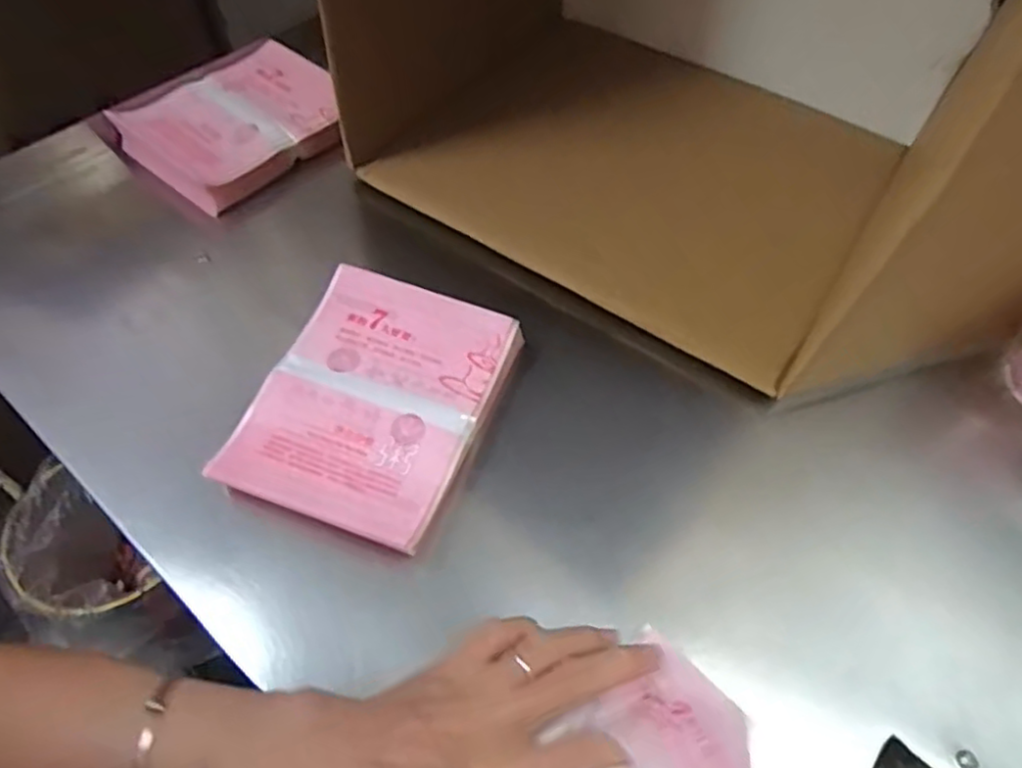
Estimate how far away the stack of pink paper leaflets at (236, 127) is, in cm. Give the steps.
Edges: (134, 159), (328, 72)
Real size: about 17.4 cm
Size in the image = sqrt((328 - 134)^2 + (159 - 72)^2) = 213 px
Focal length: about 690 px
Depth = focal length * real size / size in the image = 690 * 17.4 / 213 = 56.4 cm
